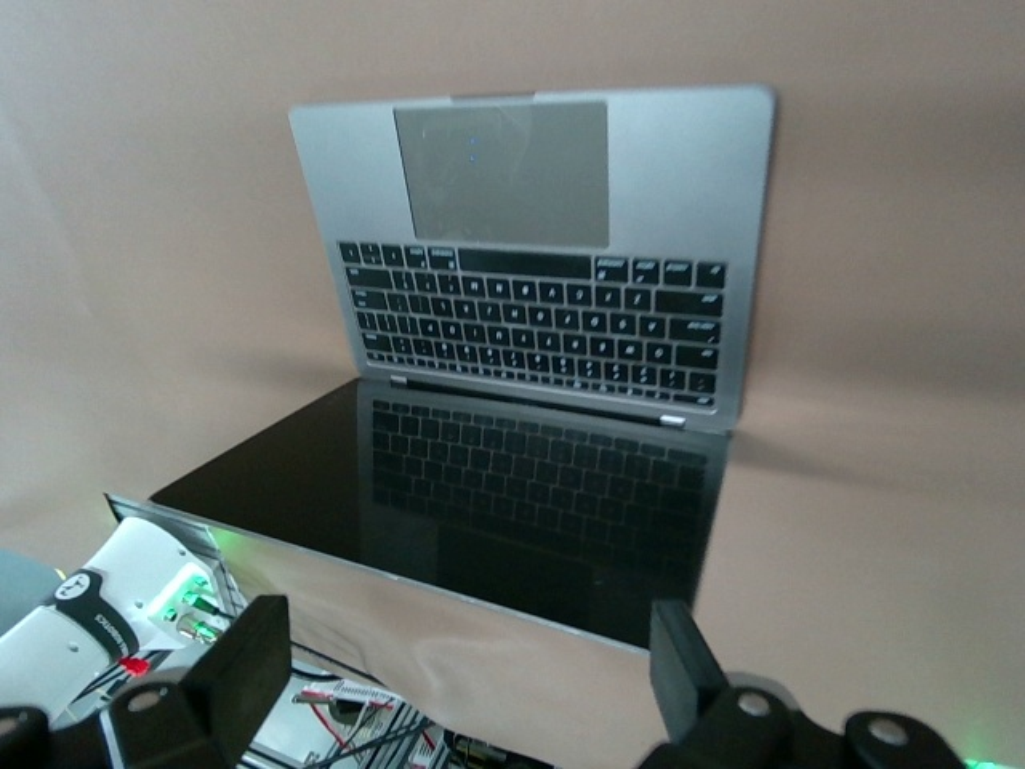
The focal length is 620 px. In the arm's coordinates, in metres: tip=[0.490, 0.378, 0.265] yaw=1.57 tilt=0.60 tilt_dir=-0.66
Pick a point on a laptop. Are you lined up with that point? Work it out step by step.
Laptop: pixel (542, 255)
Where the gripper would land if it went straight down: (663, 261)
Gap right in the picture ≈ -0.075 m
Gap up in the picture ≈ -0.007 m
Picture right, in the arm's axes = (cos(yaw), sin(yaw)) = (cos(1.57), sin(1.57)) = (0.001, 1.000)
Picture up, in the arm's axes = (-sin(yaw), cos(yaw)) = (-1.000, 0.001)
Move = gap right * picture right + gap up * picture up = -0.075 * (0.001, 1.000) + (-0.007) * (-1.000, 0.001) = (0.007, -0.075) m
New position = tip + move = (0.490, 0.378) + (0.007, -0.075) = (0.497, 0.303) m
Length of the move = sqrt(0.007^2 + (-0.075)^2) = 0.075 m
Lined up (within 0.02 m)? 0.075 >= 0.02, so no
